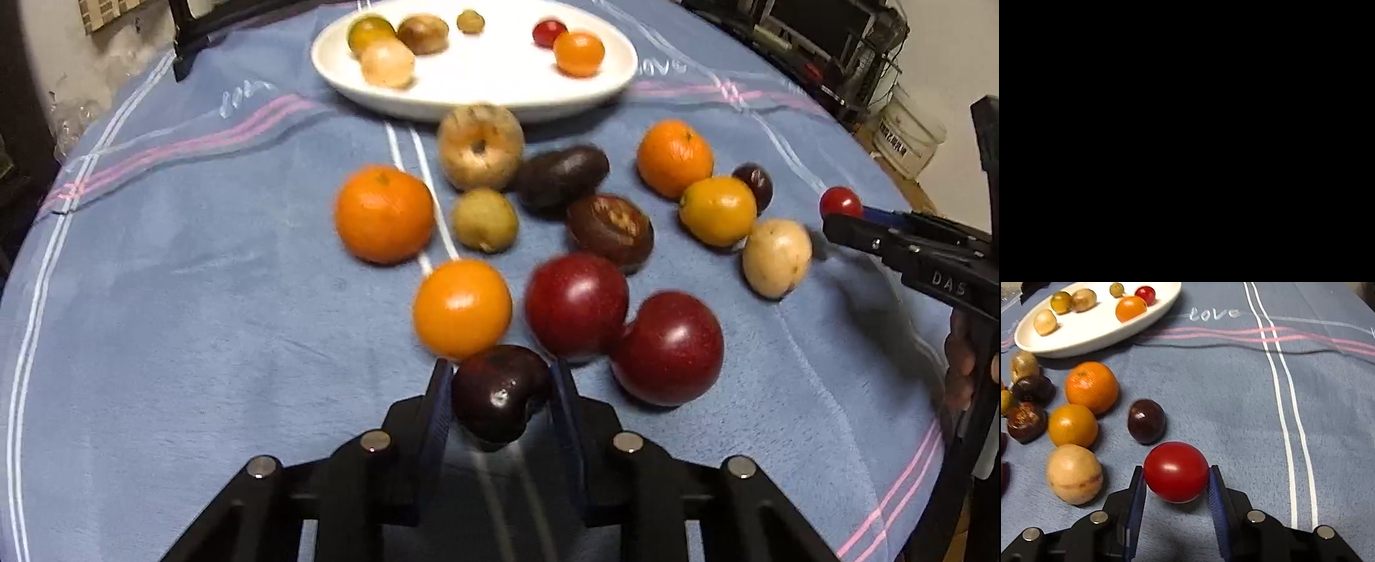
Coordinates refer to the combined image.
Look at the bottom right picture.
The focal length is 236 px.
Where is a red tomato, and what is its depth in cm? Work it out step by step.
Location: (1175, 472)
Endpoints: (1143, 472), (1208, 472)
Span in pixels = 1208 − 1143 = 65 px
Physical span ≈ 3.2 cm
Distance from the camera = focal length × physical span / span in pixels = 236 × 3.2 / 65 = 11.6 cm
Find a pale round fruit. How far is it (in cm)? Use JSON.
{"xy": [1074, 473], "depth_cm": 12.4}
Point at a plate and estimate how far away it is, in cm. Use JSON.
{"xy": [1089, 344], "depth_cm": 22.3}
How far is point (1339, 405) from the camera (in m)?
0.169
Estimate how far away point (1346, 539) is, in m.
0.104
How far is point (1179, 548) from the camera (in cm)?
12.1
